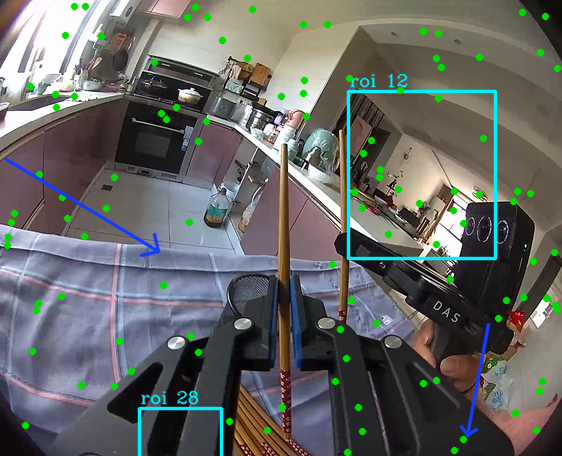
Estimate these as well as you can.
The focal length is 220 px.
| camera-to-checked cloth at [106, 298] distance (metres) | 0.2 |
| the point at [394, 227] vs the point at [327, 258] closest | point at [327, 258] |
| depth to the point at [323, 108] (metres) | 1.6 |
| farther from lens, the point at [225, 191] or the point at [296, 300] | point at [225, 191] |
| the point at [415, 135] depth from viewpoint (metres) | 3.6 |
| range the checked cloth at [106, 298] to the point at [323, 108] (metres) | 1.9 |
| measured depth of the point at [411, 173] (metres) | 4.6 |
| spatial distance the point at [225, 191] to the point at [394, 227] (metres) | 1.3 |
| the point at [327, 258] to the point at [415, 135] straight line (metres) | 4.2 |
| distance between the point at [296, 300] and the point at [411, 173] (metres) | 5.7 |
